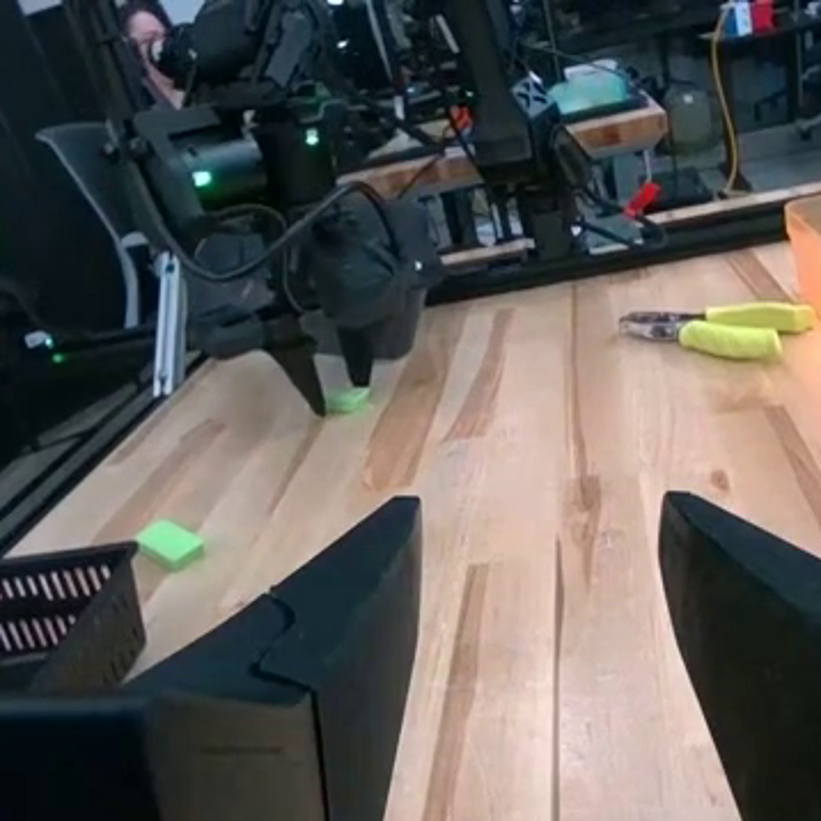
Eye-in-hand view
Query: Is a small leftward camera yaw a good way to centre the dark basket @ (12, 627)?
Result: yes
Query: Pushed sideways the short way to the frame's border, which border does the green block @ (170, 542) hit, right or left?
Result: left
